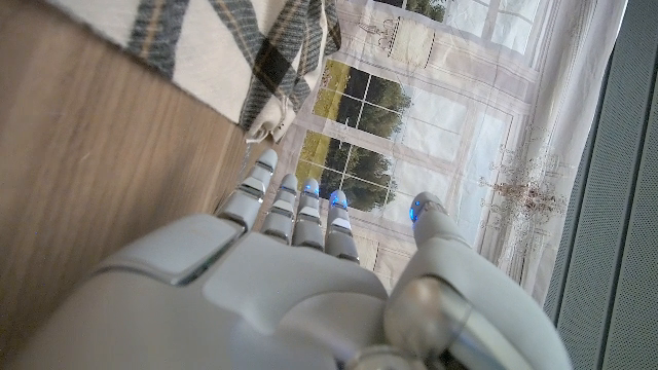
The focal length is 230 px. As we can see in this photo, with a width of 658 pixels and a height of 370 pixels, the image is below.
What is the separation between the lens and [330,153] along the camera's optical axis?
61.6 centimetres

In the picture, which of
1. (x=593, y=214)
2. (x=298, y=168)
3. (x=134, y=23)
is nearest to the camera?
(x=134, y=23)

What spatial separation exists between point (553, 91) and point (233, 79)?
87.8 centimetres

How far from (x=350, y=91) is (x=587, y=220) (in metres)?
1.56

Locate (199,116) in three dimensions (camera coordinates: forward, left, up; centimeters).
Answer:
(19.2, 11.2, 5.9)

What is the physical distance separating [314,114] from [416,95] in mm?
292

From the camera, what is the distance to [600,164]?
125.8 centimetres

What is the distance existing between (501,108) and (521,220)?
1.004 feet

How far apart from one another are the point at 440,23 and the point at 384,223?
0.55 metres

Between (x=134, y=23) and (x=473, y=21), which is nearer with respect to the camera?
(x=134, y=23)

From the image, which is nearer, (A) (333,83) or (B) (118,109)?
(B) (118,109)

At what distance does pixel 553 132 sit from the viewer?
0.66 metres

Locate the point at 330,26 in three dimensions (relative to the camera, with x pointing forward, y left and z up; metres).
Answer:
(0.380, 0.004, 0.256)

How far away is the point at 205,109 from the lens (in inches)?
7.77

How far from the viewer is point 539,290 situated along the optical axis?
648 millimetres

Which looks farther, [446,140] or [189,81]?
[446,140]

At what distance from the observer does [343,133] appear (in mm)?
621

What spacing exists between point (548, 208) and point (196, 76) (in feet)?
2.92

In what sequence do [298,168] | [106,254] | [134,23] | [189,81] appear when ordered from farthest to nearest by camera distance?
1. [298,168]
2. [189,81]
3. [106,254]
4. [134,23]

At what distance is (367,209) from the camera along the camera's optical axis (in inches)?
24.49

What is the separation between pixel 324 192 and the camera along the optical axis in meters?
0.61

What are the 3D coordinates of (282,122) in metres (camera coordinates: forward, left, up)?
(0.339, 0.076, 0.096)

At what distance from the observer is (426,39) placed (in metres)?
0.64
